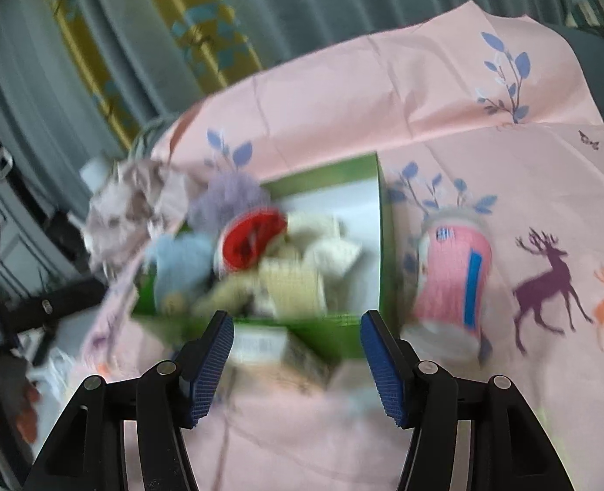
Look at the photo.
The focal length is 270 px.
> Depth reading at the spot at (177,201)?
19.5 inches
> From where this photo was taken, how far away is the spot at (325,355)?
7.6 inches
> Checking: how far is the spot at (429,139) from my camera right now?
16.2 inches
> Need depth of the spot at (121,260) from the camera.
19.7 inches
